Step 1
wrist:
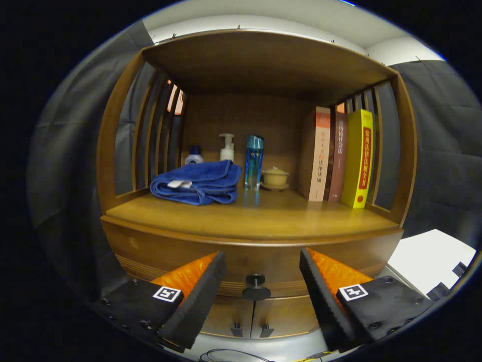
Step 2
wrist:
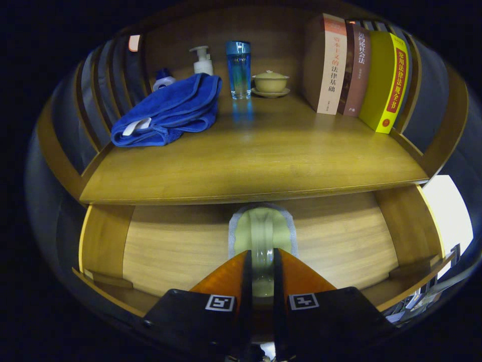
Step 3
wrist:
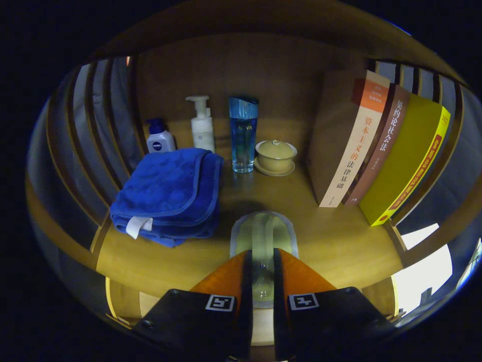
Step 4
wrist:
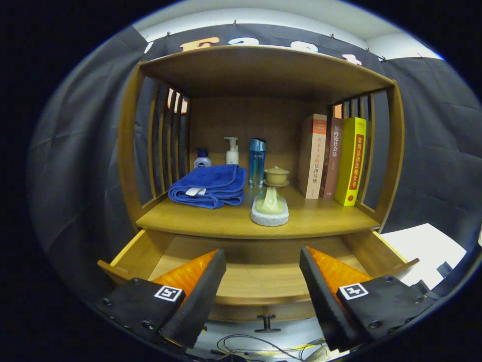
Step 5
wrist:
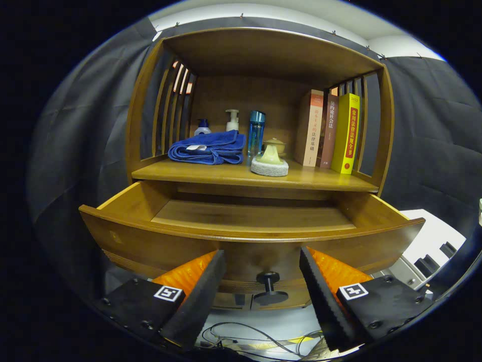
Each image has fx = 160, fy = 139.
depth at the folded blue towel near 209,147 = 15.5 in.
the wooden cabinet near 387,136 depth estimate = 9.5 in.
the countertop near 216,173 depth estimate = 12.0 in.
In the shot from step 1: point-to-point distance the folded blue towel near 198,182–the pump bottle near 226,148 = 8.8 in.
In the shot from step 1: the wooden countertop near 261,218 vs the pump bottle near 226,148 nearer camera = The wooden countertop.
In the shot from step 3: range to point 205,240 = 8.9 in.
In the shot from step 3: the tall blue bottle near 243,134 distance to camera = 11.6 in.
